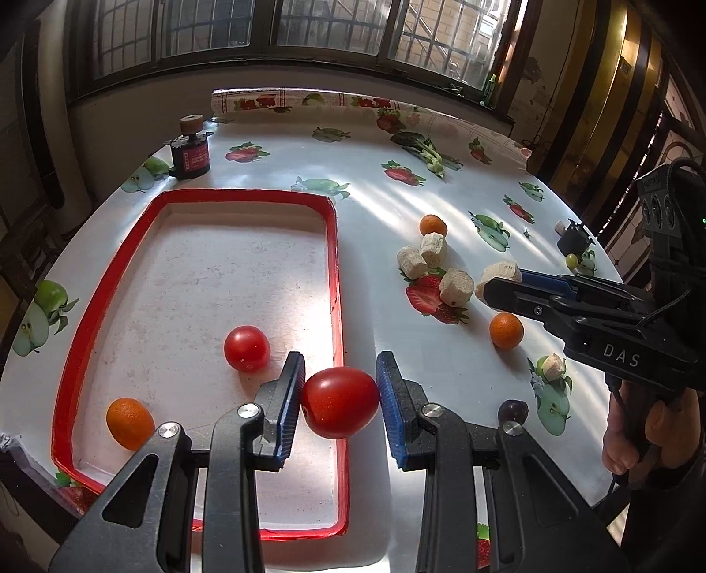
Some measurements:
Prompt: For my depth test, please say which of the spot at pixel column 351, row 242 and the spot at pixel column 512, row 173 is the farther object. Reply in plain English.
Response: the spot at pixel column 512, row 173

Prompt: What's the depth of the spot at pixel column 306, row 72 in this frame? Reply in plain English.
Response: Close to 986 millimetres.

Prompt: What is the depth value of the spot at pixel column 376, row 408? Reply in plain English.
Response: Depth: 104 millimetres.

